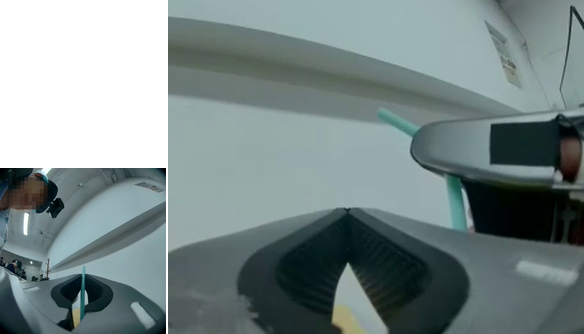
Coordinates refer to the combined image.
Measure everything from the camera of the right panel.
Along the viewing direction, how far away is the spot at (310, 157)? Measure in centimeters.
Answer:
54.4 cm or so.
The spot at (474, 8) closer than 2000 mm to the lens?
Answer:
Yes
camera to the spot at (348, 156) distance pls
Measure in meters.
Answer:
That's 0.610 m.
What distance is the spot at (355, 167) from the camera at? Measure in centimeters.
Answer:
It's 62.0 cm away.
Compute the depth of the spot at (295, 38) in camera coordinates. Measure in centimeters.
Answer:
Depth: 37.9 cm.
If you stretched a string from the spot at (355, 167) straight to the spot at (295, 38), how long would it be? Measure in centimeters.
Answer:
About 42.5 cm.
